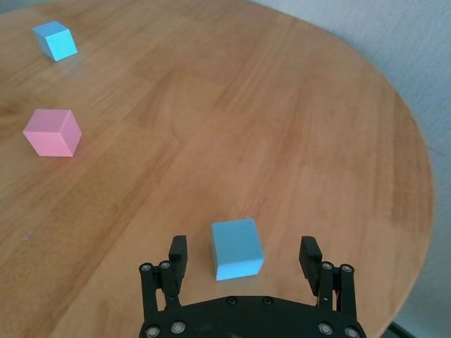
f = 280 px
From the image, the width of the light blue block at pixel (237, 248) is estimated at 32 millimeters.
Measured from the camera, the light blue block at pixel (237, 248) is 179 millimeters away.
